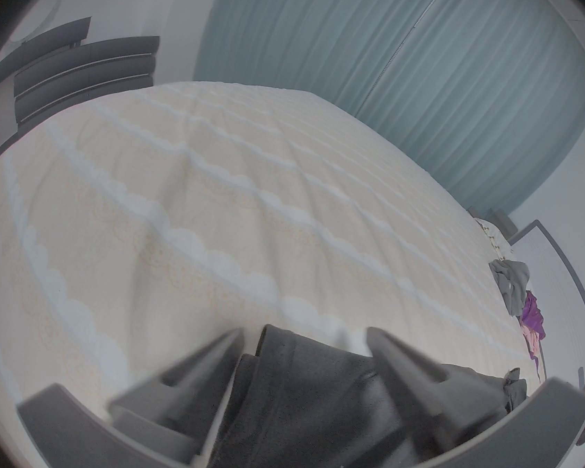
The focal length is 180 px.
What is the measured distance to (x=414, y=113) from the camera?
98.6 cm

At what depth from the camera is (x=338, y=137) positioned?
407mm

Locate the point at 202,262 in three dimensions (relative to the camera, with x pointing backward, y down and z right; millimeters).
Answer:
(-102, 16, -55)

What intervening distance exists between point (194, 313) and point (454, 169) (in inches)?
70.05

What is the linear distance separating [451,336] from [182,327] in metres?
0.254

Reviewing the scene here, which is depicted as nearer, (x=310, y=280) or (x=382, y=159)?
(x=310, y=280)

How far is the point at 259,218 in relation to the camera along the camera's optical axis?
141 millimetres

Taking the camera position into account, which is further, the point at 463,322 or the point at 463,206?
the point at 463,206

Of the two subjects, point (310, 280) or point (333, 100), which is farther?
point (333, 100)

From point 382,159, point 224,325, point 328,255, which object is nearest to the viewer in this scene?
point 224,325

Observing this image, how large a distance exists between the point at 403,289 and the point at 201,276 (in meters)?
0.179

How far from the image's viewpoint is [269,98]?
1.406ft

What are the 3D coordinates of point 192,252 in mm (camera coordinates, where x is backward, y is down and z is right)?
(-103, 11, -62)

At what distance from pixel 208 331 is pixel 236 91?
1.652ft

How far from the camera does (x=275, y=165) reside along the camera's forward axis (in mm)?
200

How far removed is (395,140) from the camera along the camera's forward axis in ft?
3.806

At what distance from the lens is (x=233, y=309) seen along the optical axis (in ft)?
0.303

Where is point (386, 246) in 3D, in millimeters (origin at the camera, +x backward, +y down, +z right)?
(-188, 14, 107)

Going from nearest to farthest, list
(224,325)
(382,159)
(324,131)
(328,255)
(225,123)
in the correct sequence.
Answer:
(224,325) → (328,255) → (225,123) → (324,131) → (382,159)

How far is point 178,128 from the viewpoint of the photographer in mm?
181

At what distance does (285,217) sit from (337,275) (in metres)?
0.065

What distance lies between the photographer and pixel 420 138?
1073mm

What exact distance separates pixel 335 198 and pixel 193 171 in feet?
0.498
